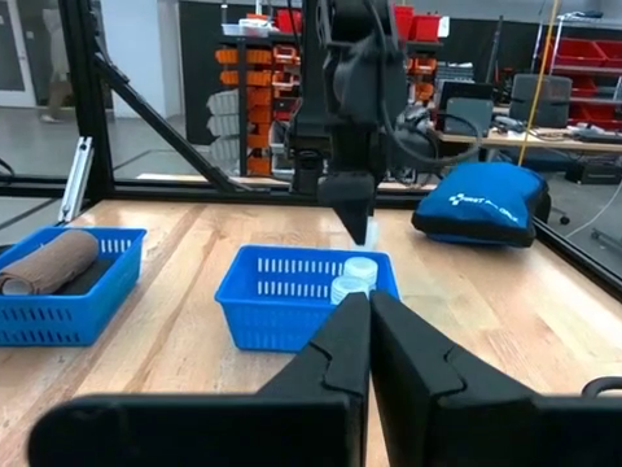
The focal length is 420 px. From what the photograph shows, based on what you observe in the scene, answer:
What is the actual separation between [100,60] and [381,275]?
54.6 cm

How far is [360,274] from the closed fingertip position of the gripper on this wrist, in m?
0.272

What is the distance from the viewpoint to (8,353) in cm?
35.4

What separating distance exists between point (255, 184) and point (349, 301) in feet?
2.304

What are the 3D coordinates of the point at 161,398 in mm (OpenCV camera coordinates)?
(-13, 14, 36)

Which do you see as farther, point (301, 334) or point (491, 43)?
point (491, 43)

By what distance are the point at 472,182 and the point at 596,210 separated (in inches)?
125.92

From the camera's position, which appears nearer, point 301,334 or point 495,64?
point 301,334

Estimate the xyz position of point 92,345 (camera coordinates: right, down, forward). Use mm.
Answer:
(-188, 97, 366)

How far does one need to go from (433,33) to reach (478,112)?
45.8 centimetres

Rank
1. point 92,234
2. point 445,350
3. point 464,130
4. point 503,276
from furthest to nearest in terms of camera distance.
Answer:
point 464,130, point 503,276, point 92,234, point 445,350

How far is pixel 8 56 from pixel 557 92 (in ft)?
15.909

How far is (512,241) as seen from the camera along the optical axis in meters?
0.561

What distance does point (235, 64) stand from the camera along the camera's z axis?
106.02 inches

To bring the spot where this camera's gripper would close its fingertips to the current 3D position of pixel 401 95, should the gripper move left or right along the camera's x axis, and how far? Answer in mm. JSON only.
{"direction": "right", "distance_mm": 71}

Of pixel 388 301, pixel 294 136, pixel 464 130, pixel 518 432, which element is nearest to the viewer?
pixel 518 432

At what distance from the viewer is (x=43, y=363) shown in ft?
1.127

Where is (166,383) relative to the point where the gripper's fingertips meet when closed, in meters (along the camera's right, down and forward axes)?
(-0.125, 0.096, 0.218)

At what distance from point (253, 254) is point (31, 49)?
4872 millimetres

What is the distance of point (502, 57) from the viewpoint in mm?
3441

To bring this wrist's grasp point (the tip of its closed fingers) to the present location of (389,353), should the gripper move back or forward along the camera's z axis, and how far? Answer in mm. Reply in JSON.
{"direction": "back", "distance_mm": 28}

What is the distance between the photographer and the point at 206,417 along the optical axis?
36 mm

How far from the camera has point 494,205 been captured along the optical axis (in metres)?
0.566

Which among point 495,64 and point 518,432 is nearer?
point 518,432

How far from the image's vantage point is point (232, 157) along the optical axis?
2937mm

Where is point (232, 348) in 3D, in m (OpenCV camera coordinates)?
(-0.068, 0.100, 0.370)

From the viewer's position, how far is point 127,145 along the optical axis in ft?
11.596
